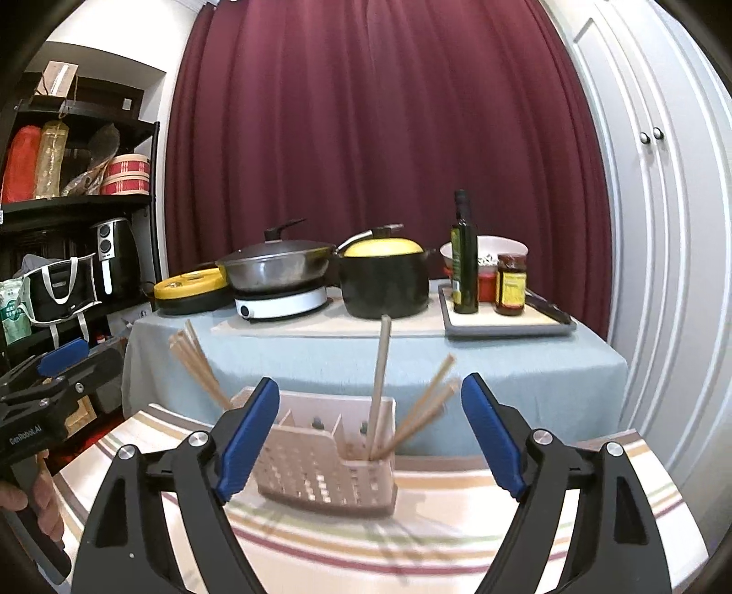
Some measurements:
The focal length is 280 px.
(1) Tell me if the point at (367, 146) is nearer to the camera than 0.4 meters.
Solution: no
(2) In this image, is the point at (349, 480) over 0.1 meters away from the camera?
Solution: yes
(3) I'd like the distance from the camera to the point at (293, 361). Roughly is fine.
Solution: 0.54 meters
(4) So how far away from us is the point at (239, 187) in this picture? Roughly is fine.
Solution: 0.96 meters
